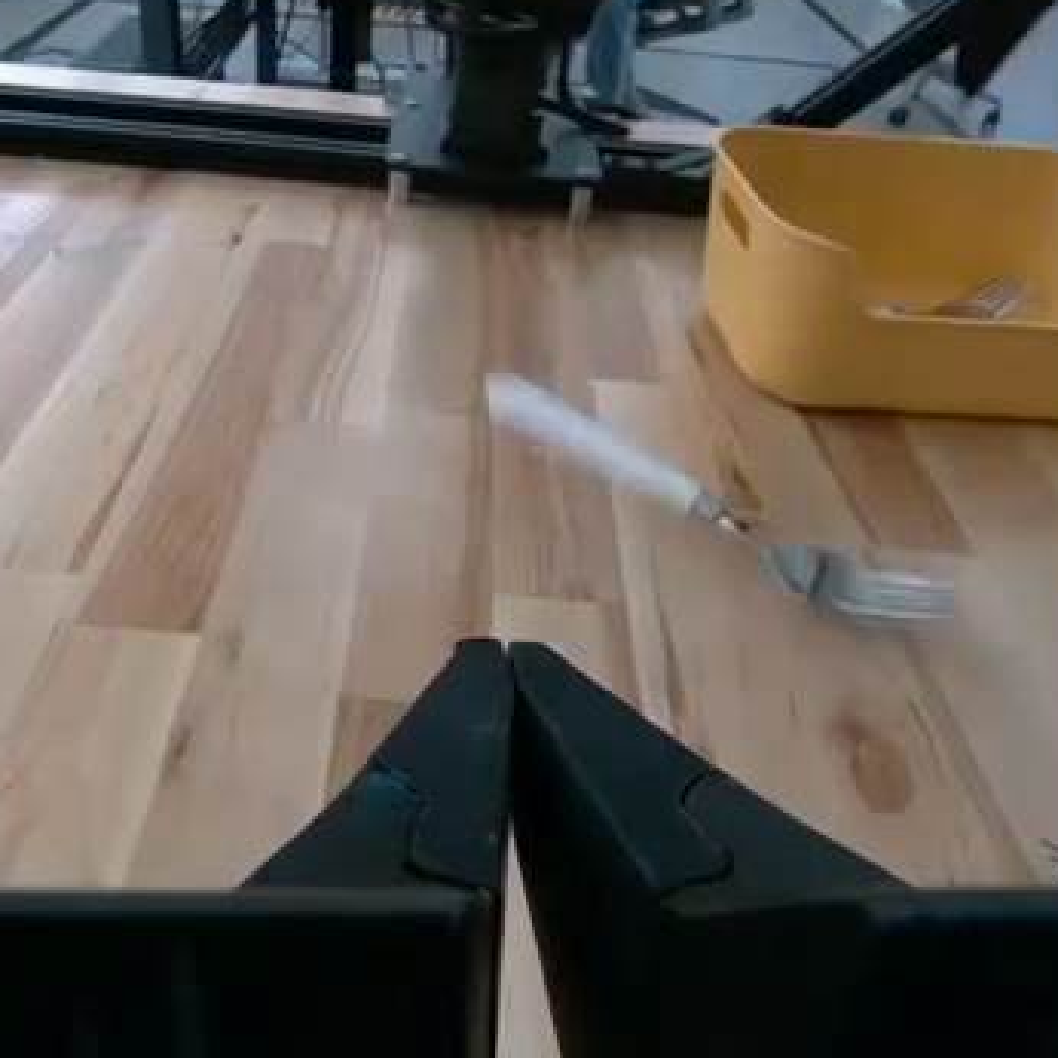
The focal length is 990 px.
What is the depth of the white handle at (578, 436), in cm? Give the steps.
Actual span ~ 10.0 cm
Endpoints: (486, 389), (696, 497)
Apparent span = sqrt((696 - 486)**2 + (497 - 389)**2) = 236 px
Distance from the camera = focal length * actual span / apparent span = 990 * 10.0 / 236 = 41.9 cm
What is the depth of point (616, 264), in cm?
53.2
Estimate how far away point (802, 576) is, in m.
0.340
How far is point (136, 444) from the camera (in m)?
0.373
